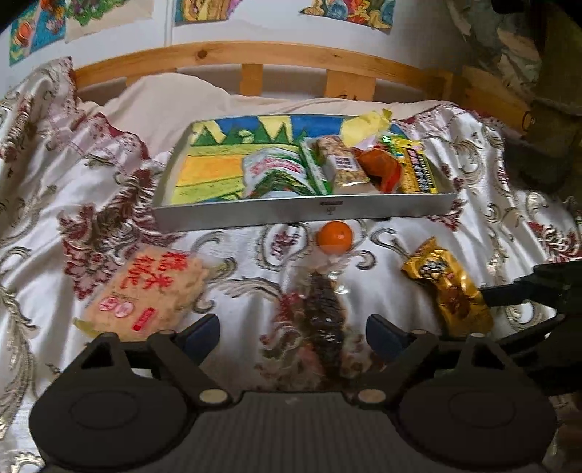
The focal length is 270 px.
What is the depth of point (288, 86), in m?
0.520
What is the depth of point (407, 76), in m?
0.512
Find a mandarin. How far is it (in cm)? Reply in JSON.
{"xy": [335, 236], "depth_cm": 24.8}
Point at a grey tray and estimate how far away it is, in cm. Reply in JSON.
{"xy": [302, 212], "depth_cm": 27.4}
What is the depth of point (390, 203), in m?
0.280
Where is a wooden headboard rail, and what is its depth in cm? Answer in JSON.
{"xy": [255, 54], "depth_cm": 44.7}
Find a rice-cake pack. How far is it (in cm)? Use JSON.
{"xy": [145, 291], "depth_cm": 17.6}
